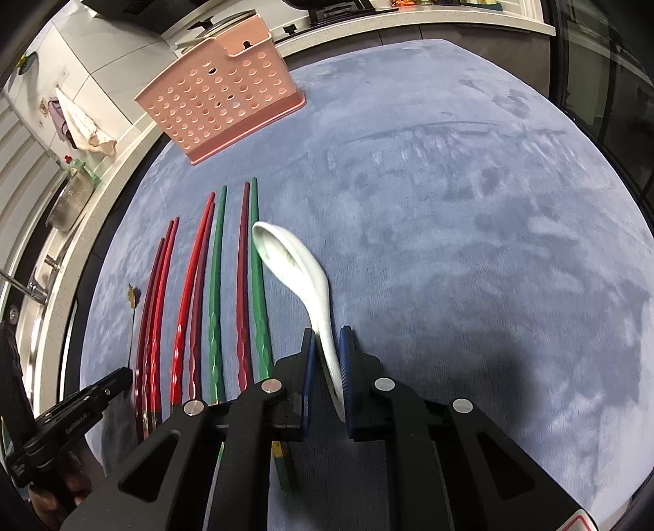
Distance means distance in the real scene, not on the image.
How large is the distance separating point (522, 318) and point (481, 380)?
0.04 metres

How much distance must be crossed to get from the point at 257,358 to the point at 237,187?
6.60 inches

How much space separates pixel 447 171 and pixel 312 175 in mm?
103

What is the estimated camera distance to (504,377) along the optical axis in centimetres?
8.7

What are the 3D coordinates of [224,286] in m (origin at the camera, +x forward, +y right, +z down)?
(0.171, -0.075, 0.009)

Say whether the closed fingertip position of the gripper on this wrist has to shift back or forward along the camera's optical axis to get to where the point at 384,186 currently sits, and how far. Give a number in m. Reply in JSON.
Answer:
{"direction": "forward", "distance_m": 0.031}

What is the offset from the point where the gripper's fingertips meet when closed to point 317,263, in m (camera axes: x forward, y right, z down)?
(0.015, -0.007, -0.043)

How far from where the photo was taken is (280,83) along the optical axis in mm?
236

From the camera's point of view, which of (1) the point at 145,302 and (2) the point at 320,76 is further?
(2) the point at 320,76

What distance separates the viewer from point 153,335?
18.2cm

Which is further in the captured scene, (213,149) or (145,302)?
(213,149)

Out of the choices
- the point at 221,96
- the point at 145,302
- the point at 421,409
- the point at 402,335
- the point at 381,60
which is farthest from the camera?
the point at 381,60

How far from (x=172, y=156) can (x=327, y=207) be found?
0.43 metres

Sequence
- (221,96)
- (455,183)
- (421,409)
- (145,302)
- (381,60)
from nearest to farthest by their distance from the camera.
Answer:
(421,409) < (455,183) < (145,302) < (221,96) < (381,60)

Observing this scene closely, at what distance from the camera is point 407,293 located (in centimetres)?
12.3

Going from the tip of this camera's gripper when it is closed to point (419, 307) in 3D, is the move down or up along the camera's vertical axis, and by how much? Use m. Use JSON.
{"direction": "up", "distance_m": 0.020}

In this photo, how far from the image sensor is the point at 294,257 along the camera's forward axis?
0.473 ft

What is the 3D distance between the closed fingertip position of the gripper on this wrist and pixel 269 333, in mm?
37

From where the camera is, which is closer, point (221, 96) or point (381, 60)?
point (221, 96)

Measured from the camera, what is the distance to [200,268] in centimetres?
18.6

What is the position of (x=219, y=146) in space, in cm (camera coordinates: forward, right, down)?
(29.0, -14.9, -17.5)

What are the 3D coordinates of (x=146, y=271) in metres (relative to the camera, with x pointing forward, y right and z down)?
(0.229, -0.202, -0.004)

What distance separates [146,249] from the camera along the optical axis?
0.833 ft

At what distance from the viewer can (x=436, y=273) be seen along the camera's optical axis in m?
0.12

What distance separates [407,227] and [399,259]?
0.070 ft

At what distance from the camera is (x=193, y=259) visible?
19.5cm

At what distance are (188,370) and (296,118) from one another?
280mm
